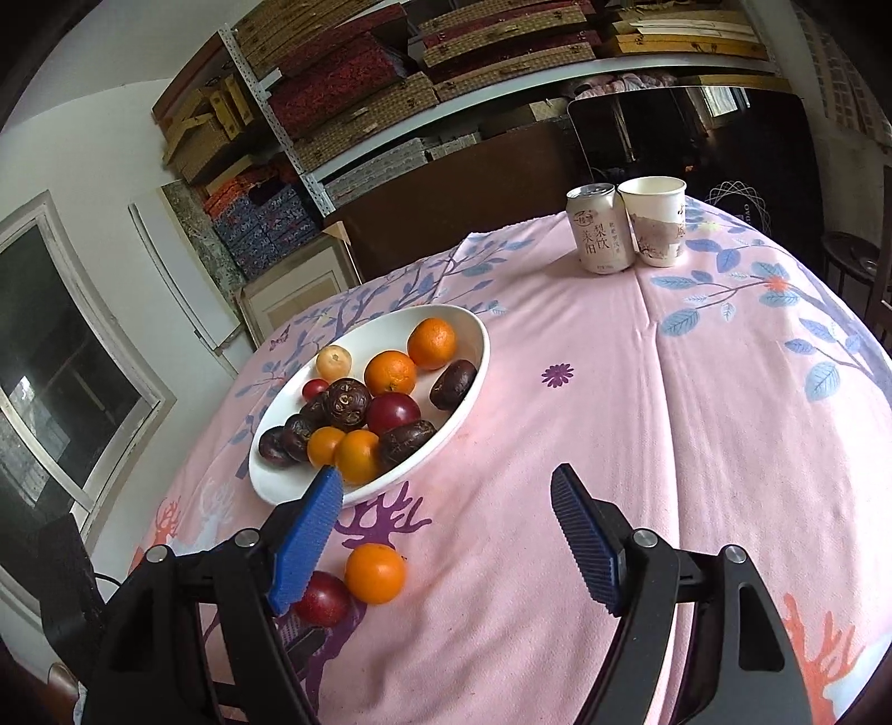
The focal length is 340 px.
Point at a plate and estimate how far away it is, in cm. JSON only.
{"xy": [388, 330], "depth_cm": 39.3}
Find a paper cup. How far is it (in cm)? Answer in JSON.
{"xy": [655, 199], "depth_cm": 24.2}
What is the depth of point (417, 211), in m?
1.063
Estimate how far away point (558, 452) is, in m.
0.207
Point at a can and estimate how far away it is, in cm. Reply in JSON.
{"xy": [596, 209], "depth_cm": 28.5}
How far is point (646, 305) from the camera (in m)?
0.263
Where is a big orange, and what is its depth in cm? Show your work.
Pixel: (388, 371)
Opposite edges: (364, 373), (416, 371)
Span in pixels = √((416 − 364)² + (373 − 371)²) = 52 px
Physical span ≈ 4.4 cm
Depth = focal length × physical span ÷ span in pixels = 340 × 4.4 ÷ 52 = 28.8 cm
